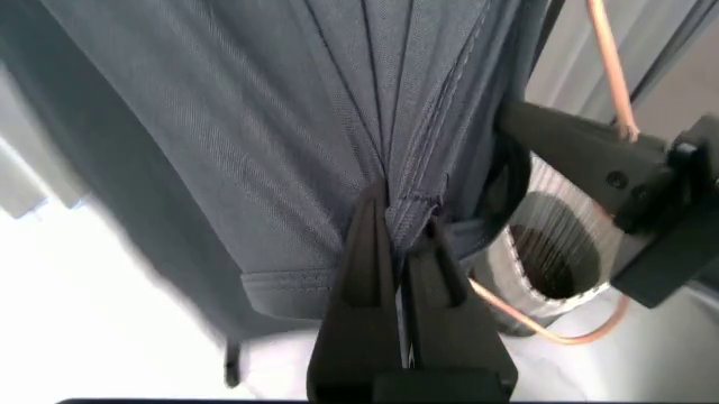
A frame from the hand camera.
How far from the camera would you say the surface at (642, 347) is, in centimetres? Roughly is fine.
117 cm
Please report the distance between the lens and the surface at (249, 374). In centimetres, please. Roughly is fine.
107 cm
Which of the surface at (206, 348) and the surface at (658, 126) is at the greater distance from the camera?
the surface at (658, 126)
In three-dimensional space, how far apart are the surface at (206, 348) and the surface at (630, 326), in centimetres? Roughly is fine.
139 cm
